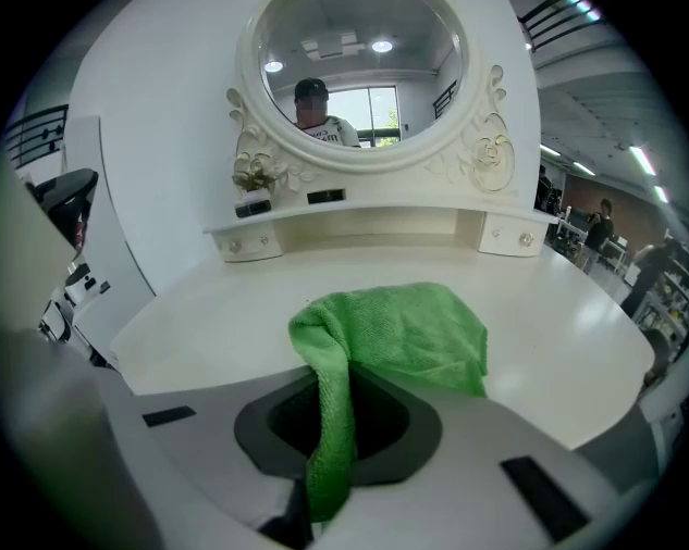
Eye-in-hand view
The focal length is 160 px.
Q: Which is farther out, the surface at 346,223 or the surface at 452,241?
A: The surface at 346,223.
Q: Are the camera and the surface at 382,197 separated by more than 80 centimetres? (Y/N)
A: N.
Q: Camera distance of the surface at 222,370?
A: 12.1 centimetres.
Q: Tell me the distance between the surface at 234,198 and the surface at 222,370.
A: 47.3 centimetres.
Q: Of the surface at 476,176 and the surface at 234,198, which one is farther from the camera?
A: The surface at 234,198.
